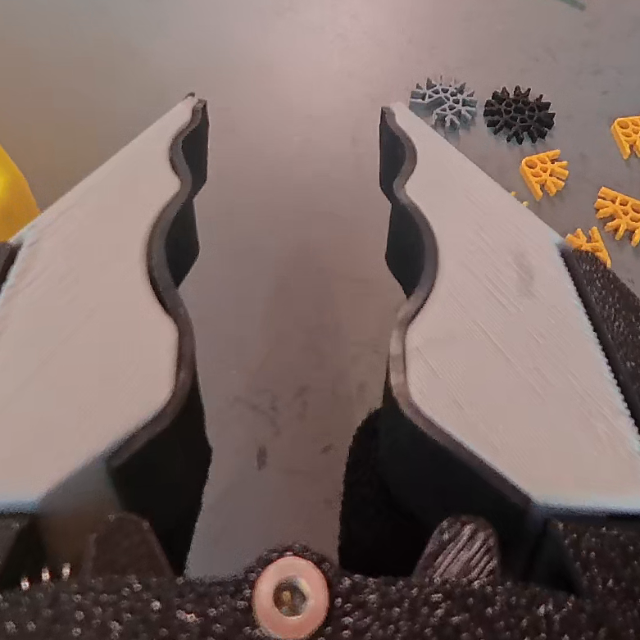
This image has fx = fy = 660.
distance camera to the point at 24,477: 0.07 meters
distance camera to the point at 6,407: 0.07 meters
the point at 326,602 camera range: 0.06 meters
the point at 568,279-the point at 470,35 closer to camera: The point at 568,279
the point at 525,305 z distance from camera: 0.09 meters
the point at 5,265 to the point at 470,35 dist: 0.20 meters
